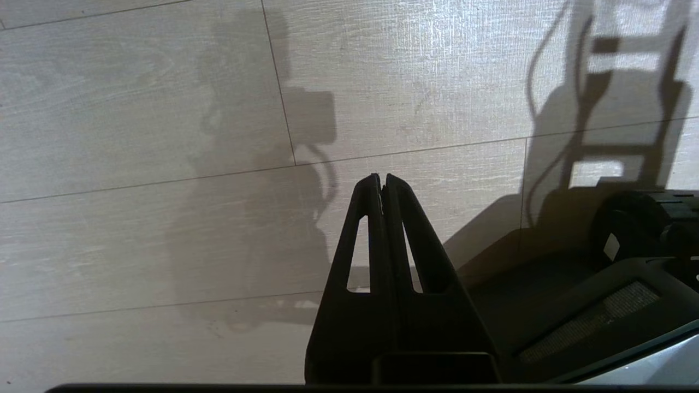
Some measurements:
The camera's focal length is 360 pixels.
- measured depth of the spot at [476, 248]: 49.2 cm.
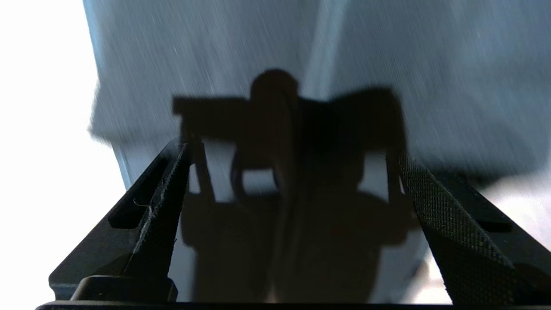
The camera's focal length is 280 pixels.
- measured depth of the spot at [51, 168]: 14.0 cm.
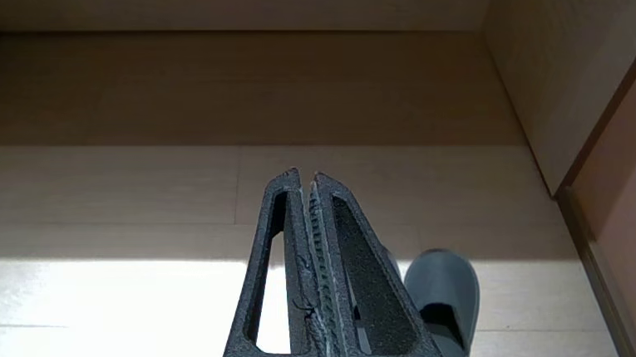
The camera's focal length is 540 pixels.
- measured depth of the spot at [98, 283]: 81.1 cm.
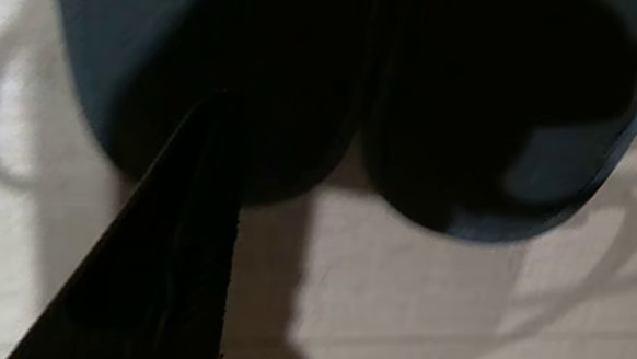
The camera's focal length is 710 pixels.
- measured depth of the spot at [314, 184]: 22.0 cm.
